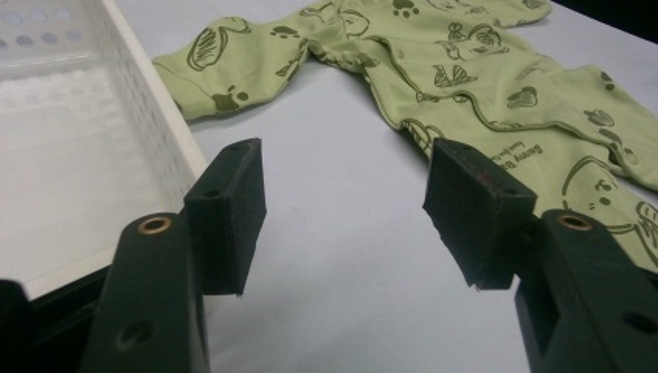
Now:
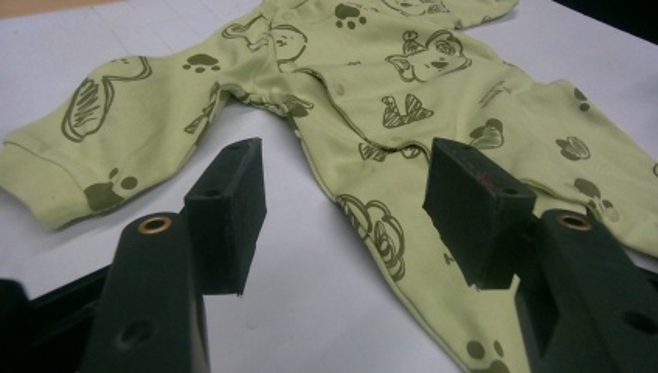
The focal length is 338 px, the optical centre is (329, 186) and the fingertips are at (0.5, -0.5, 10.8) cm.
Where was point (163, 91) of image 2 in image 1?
[259, 45]
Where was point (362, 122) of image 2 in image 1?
[418, 79]
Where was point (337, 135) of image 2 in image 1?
[399, 84]
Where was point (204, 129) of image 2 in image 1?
[294, 71]
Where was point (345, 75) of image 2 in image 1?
[404, 44]
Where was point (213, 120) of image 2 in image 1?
[300, 67]
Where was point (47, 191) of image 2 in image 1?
[186, 94]
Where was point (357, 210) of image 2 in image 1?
[419, 129]
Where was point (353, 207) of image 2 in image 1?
[415, 126]
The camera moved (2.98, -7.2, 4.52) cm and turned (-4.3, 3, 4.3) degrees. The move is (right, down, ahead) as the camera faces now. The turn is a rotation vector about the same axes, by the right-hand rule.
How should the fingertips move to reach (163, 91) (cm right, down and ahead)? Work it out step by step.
Same point in image 1: (259, 45)
Lens distortion: small
Without the rotation = (259, 45) rotated by (4.3, -3, -4.3) degrees = (226, 19)
Disparity in y = 19 - 91 = -72 px
Pixels from centre = 19 - 186 = -167 px
Depth = (focal length * move down - pixels from centre * move ahead) / disparity = (338 * (-7.2) - (-167) * 4.52) / (-72) = (-2433.6 - (-754.84)) / (-72) = -1678.76 / (-72) = 23.3 cm
Right of the camera ~ -11.6 cm
Down from the camera ~ -6.6 cm
Offset = (right, down, depth) - fingertips = (-11.6, -6.6, 23.3) - (0.5, -0.5, 10.8) = (-12.1, -6.1, 12.5) cm
Would the fingertips close on that exact spot? no
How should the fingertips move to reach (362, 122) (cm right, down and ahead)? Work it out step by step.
Same point in image 1: (418, 79)
Lens distortion: small
Without the rotation = (418, 79) rotated by (4.3, -3, -4.3) degrees = (392, 46)
Disparity in y = 46 - 122 = -76 px
Pixels from centre = 46 - 186 = -140 px
Depth = (focal length * move down - pixels from centre * move ahead) / disparity = (338 * (-7.2) - (-140) * 4.52) / (-76) = (-2433.6 - (-632.8)) / (-76) = -1800.8 / (-76) = 23.7 cm
Right of the camera = (x - centre x) * depth / focal length = (362 - 329) * 23.7 / 338 = 2.3 cm
Down from the camera = (y - centre y) * depth / focal length = (122 - 186) * 23.7 / 338 = -4.5 cm
Offset = (right, down, depth) - fingertips = (2.3, -4.5, 23.7) - (0.5, -0.5, 10.8) = (1.8, -4.0, 12.9) cm
Would the fingertips close on that exact spot? no
